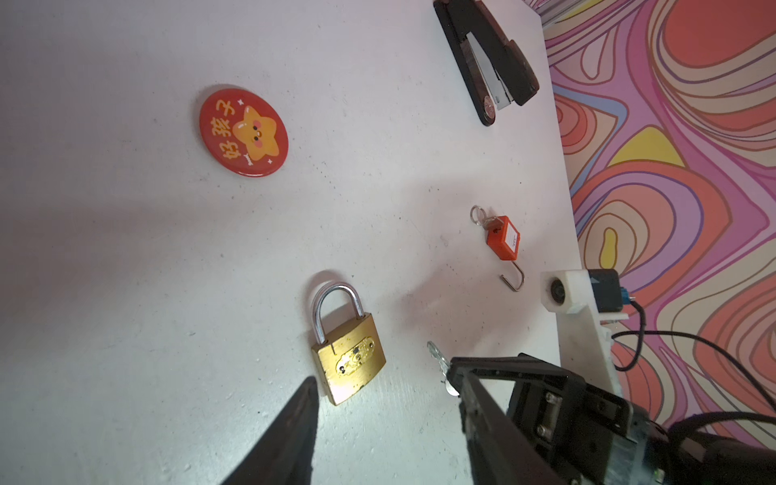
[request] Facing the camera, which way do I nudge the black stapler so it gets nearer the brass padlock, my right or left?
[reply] right
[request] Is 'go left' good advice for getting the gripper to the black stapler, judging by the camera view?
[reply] no
